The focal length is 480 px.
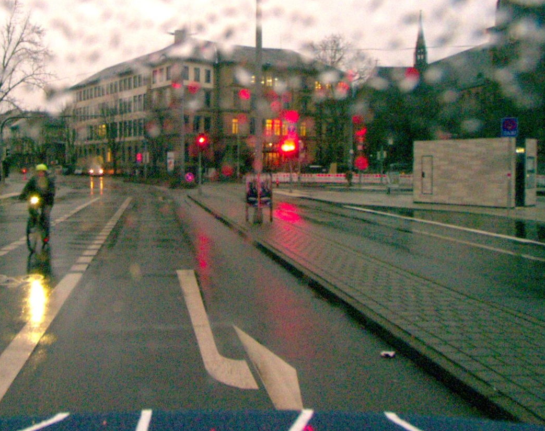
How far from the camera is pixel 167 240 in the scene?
11.0m

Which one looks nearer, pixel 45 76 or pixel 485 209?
pixel 485 209

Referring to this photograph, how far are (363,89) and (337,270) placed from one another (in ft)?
206

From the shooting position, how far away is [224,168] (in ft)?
239

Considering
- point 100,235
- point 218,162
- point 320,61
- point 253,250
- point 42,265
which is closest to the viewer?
point 42,265

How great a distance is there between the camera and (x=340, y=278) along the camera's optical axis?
23.4 feet

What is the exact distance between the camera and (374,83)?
68.8 metres

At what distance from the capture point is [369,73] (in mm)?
68671

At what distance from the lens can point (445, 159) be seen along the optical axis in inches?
896

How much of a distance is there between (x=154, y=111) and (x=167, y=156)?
9961mm

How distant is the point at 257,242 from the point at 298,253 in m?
1.48

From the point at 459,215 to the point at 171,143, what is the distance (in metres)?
59.9

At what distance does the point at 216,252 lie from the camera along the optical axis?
9.52 meters

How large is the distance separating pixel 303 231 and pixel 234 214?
3547 millimetres

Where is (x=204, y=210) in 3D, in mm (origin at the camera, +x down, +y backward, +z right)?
(-172, -18106, -2702)

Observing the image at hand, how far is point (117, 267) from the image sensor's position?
791 centimetres

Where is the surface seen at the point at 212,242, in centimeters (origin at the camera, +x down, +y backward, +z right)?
(60, -1079, -144)

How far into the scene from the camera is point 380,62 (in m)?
69.6

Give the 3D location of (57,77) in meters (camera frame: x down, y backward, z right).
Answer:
(-10.36, -32.66, -16.21)

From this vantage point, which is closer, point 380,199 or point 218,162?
point 380,199

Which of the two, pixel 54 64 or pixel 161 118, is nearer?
pixel 54 64

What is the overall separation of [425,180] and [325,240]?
13.3 m

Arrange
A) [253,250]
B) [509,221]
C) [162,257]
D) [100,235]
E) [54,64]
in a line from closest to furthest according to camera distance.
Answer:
[162,257]
[253,250]
[100,235]
[509,221]
[54,64]
